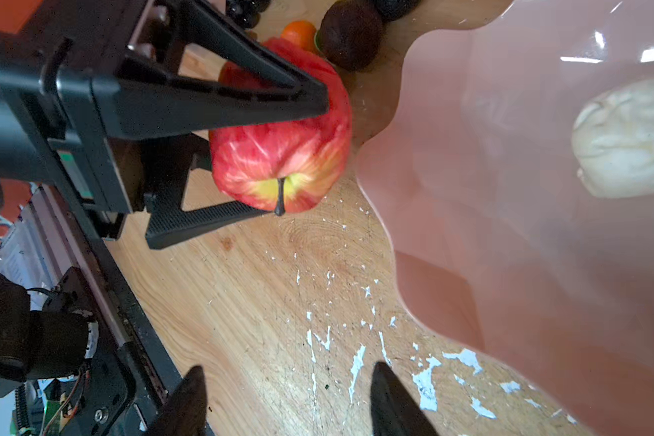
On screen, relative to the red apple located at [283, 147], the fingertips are lower.
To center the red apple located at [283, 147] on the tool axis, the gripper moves 0.0 centimeters left and 4.0 centimeters up.
